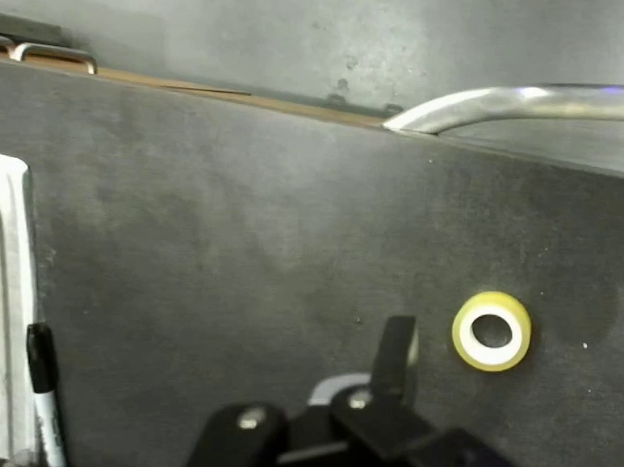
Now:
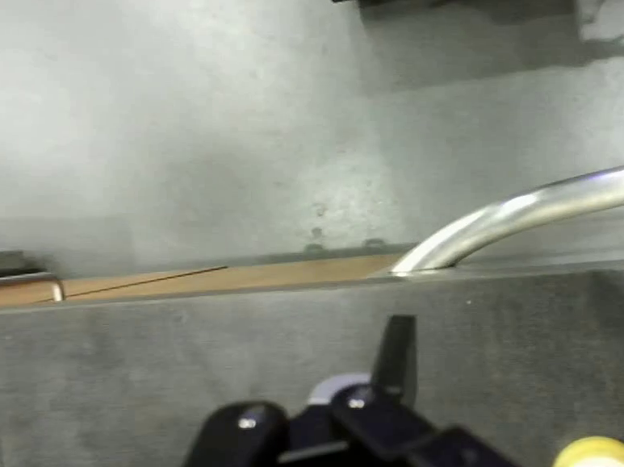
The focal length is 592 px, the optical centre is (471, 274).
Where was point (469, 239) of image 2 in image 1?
[455, 114]
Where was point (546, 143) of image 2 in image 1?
[584, 55]
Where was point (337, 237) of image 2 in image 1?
[361, 94]
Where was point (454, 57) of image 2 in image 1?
out of view
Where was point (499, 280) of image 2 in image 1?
[459, 149]
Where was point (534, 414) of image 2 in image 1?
[460, 264]
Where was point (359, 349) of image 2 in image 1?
[335, 179]
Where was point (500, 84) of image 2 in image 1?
out of view
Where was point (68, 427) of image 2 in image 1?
[88, 180]
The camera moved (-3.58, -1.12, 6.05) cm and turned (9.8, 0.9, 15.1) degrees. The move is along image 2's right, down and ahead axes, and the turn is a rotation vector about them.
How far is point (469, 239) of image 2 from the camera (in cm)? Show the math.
In image 1: (455, 114)
Lens distortion: small
Without the rotation = (455, 114) rotated by (-9.8, -0.9, -15.1) degrees = (419, 228)
Parallax in x = 419 - 469 = -50 px
Pixels from centre = 419 - 471 = -52 px
Depth = (focal length * move right - pixels from centre * move ahead) / parallax = (592 * (-3.58) - (-52) * 6.05) / (-50) = (-2119.36 - (-314.6)) / (-50) = -1804.76 / (-50) = 36.1 cm
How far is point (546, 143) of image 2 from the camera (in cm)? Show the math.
In image 1: (584, 55)
Lens distortion: small
Without the rotation = (584, 55) rotated by (-9.8, -0.9, -15.1) degrees = (524, 144)
Parallax in x = 524 - 546 = -22 px
Pixels from centre = 524 - 471 = 53 px
Depth = (focal length * move right - pixels from centre * move ahead) / parallax = (592 * (-3.58) - 53 * 6.05) / (-22) = (-2119.36 - 320.65) / (-22) = -2440.01 / (-22) = 110.9 cm
